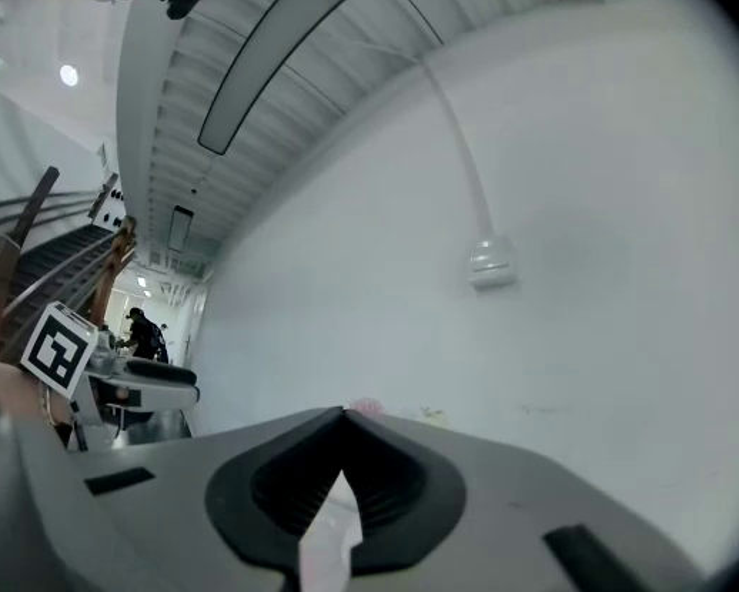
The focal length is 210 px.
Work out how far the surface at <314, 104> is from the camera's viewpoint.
108.8 centimeters
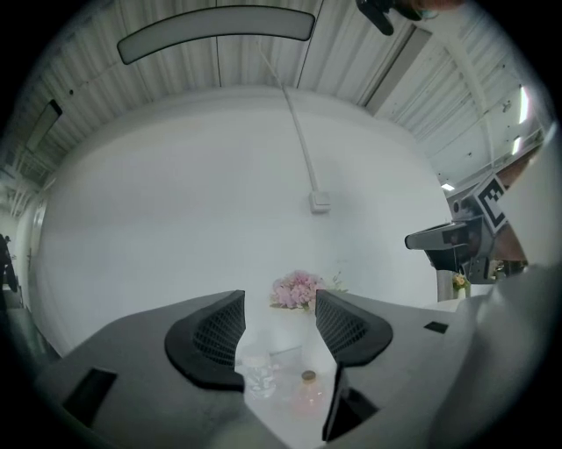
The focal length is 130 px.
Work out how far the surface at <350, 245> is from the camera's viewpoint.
56.1 centimeters
